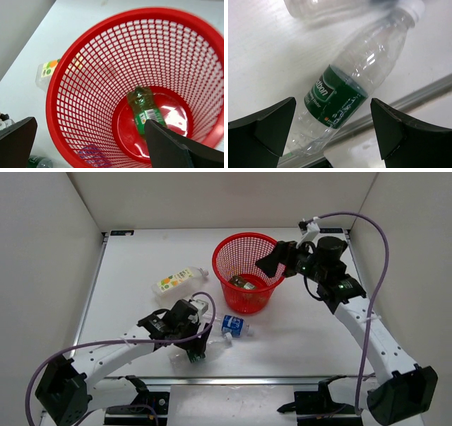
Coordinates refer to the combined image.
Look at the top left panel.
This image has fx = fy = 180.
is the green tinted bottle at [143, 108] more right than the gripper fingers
Yes.
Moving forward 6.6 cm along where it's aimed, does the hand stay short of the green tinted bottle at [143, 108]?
Yes.
